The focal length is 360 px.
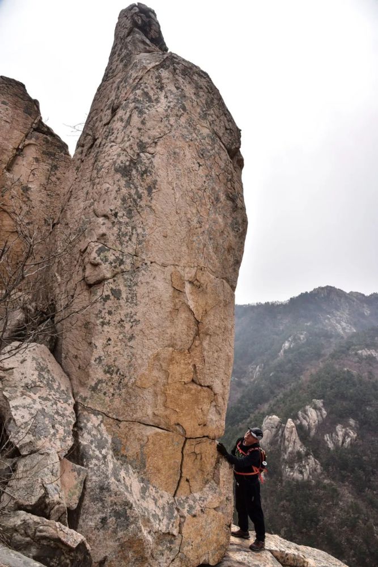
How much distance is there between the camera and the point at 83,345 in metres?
3.33

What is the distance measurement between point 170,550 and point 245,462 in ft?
4.22

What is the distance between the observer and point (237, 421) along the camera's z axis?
1453 inches

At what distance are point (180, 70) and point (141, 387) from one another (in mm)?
3845

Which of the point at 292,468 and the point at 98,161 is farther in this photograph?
the point at 292,468

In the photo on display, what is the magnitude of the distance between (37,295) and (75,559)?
250 centimetres

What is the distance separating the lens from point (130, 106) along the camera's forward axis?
13.3 feet

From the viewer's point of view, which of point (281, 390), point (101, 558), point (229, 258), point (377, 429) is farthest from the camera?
point (281, 390)

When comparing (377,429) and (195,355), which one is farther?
(377,429)

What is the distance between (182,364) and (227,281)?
125 cm

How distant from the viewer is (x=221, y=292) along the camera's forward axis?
432 cm

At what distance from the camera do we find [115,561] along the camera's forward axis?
2.77 m

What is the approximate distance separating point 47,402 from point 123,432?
76 centimetres

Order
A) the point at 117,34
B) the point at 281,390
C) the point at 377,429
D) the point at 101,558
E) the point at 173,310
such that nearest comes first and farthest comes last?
the point at 101,558 → the point at 173,310 → the point at 117,34 → the point at 377,429 → the point at 281,390

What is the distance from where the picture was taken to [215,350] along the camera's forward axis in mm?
4145

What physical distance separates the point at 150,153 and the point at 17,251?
196 cm

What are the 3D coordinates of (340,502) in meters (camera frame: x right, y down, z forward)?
(9.86, 14.22, 23.12)

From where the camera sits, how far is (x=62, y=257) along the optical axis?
383 cm

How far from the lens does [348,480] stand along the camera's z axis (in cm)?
2509

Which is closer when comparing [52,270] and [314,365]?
[52,270]

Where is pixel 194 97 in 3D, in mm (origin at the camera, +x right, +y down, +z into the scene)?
(71, -2337, 4473)

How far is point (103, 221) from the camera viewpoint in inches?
141

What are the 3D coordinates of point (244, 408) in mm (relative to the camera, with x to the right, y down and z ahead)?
(6236, 14030, 40000)
